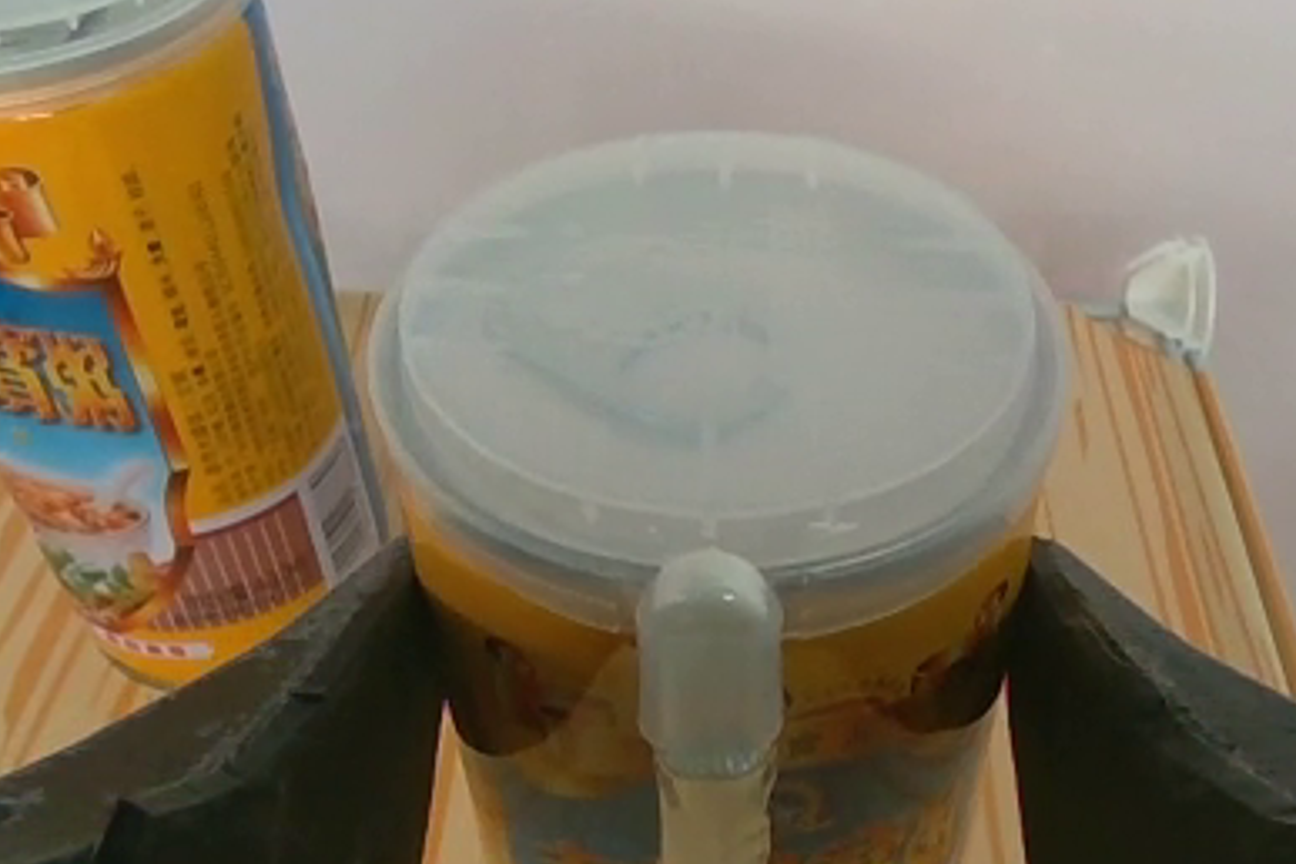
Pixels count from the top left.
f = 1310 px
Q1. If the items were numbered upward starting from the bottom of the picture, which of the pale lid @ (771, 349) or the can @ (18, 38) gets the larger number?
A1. the can

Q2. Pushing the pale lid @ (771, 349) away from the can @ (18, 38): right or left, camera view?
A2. right

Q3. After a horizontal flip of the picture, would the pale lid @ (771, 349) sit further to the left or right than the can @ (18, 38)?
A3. left

